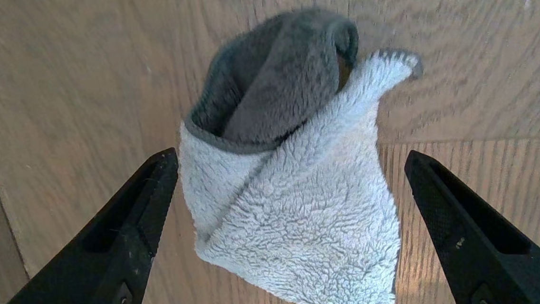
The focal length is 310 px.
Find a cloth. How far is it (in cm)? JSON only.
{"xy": [288, 196], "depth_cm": 13.2}
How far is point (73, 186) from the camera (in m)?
0.20
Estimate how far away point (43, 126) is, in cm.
19.0
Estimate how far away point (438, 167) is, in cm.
10.5
